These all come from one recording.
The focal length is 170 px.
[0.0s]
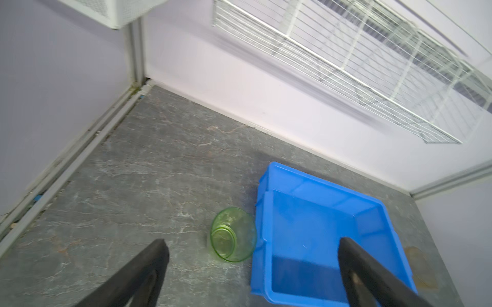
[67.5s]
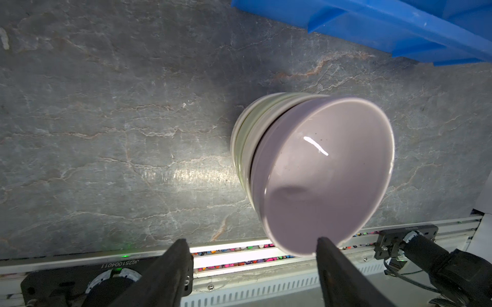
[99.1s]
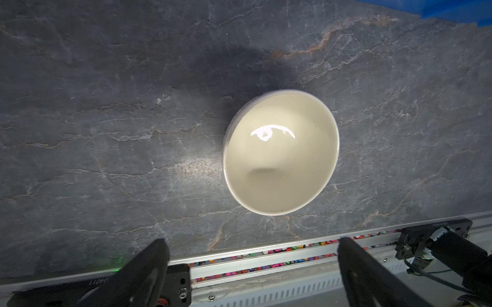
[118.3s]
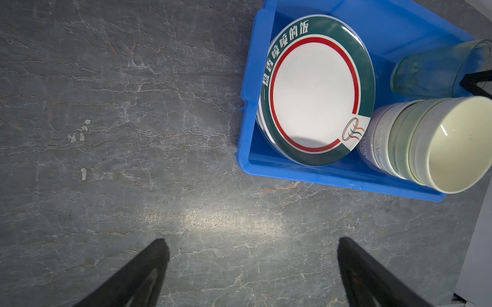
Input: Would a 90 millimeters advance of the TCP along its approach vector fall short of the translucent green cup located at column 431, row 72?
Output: Yes.
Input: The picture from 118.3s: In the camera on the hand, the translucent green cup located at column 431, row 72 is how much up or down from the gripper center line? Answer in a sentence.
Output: In the eye-in-hand camera, the up/down gap between the gripper's aim and the translucent green cup located at column 431, row 72 is 71 millimeters up.
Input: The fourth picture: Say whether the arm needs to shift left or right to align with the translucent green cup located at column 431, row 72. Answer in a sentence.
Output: To grasp the translucent green cup located at column 431, row 72, the jaws have to slide right.
